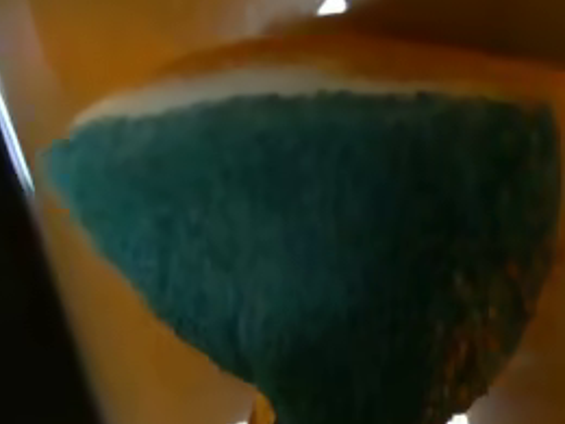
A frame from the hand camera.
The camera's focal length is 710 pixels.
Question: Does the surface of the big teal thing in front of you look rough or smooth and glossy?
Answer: Rough

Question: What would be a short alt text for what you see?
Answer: Blurry close-up of a teal item

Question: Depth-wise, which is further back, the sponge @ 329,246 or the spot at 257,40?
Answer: spot at 257,40

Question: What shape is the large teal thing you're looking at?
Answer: Like a fan, narrowing towards the bottom

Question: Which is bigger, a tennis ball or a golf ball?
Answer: A tennis ball is bigger than a golf ball.

